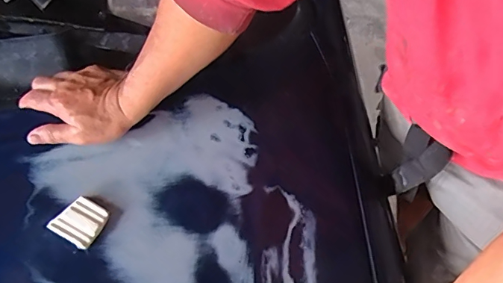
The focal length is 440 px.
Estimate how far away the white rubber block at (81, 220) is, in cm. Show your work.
Opposite edges: (62, 210), (99, 235)
Real size ≈ 5.2 cm
Size in the image = √((99 − 62)² + (235 − 210)²) = 45 px
Depth = focal length × real size / size in the image = 440 × 5.2 / 45 = 50.8 cm
